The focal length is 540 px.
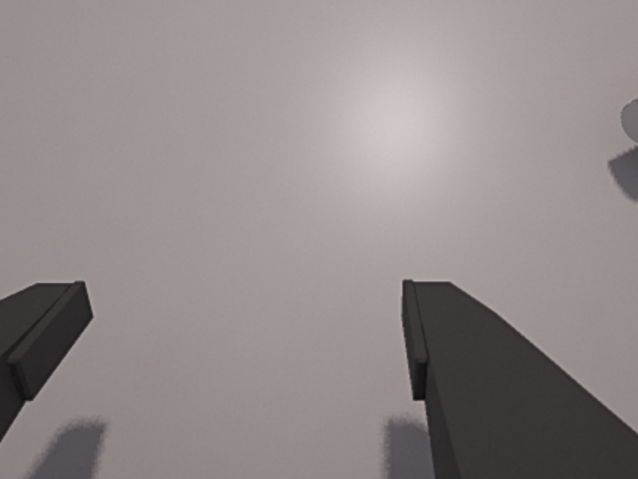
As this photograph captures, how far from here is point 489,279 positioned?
0.436 feet

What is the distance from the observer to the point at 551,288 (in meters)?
0.131

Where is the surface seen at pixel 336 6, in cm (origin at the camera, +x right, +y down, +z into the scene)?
(0.6, -7.5, 17.2)

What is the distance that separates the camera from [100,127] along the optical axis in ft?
0.522

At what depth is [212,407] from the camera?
0.126 meters

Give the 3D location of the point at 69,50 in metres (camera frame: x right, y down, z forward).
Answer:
(-0.078, -0.059, 0.171)

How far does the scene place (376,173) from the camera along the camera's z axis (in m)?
0.147

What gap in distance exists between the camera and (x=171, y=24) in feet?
0.568

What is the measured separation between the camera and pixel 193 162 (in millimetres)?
152

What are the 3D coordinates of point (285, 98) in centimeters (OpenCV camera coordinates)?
(-1.0, -4.2, 15.9)

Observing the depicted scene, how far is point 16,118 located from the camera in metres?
0.162

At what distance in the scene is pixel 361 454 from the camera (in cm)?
12.0
